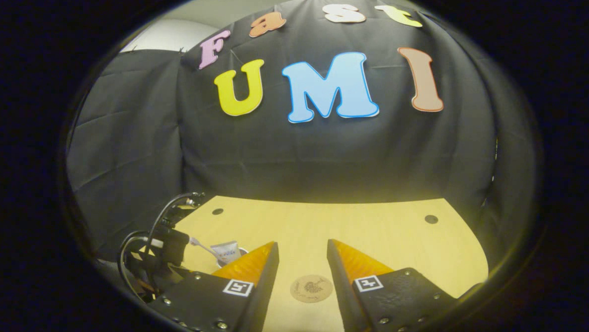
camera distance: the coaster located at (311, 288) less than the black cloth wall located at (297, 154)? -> yes
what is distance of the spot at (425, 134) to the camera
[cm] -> 40.7 cm
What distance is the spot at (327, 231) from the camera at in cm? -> 43.5 cm
